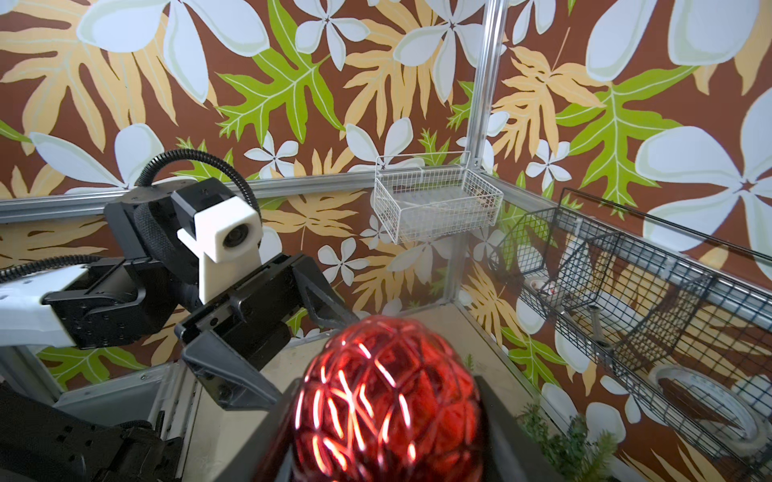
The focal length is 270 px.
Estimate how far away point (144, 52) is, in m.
0.42
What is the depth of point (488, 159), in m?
0.69
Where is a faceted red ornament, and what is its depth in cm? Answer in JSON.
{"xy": [389, 400], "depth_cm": 6.4}
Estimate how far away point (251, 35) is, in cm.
46.2
